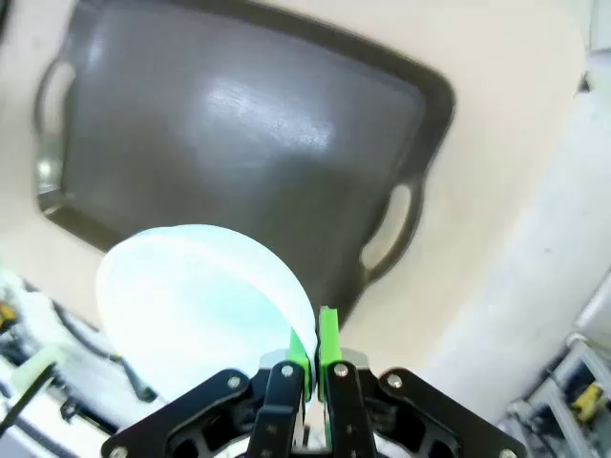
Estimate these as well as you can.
Comparing the point at (396,32) with the point at (334,211), the object at greater depth is the point at (334,211).
Of the point at (450,151) and the point at (131,202), the more distant from the viewpoint is the point at (131,202).
Looking through the camera, the point at (141,161) is about 31.9 centimeters away.
distance from the point at (396,32) to the point at (141,161) is roughly 27.0 centimeters
Along the camera's viewing axis, the point at (397,281) is 34.3 centimeters out.
